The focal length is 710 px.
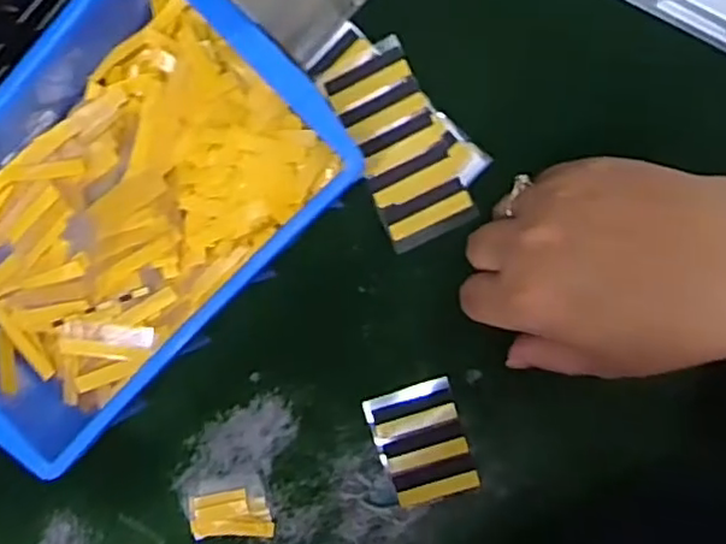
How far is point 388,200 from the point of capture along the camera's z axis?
335mm

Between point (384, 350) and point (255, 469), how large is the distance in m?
0.09

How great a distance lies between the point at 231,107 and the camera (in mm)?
314

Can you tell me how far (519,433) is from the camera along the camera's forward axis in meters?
0.33

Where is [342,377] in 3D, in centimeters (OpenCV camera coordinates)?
(-1.0, 5.1, 34.7)

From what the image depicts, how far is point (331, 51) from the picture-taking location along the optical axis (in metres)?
0.34

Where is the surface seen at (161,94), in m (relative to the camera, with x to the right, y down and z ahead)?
(-0.090, -0.080, 0.322)

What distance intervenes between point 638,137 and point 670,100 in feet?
0.08

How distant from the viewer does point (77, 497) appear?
1.232 ft

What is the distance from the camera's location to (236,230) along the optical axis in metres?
0.32

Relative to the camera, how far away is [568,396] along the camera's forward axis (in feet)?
1.07

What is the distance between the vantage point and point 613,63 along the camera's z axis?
1.190 feet

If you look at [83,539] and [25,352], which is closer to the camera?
[25,352]

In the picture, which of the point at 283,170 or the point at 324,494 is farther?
the point at 324,494

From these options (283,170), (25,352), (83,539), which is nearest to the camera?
(283,170)

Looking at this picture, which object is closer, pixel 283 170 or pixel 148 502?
pixel 283 170

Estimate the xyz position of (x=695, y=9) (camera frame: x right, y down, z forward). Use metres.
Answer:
(0.143, -0.113, 0.302)

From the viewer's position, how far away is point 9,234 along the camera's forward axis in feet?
1.12

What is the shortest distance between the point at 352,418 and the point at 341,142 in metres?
0.14

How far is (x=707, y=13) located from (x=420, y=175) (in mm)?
141

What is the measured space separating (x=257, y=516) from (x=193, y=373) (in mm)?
78

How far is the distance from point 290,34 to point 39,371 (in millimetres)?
199

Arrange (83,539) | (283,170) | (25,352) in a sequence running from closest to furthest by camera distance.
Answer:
(283,170), (25,352), (83,539)
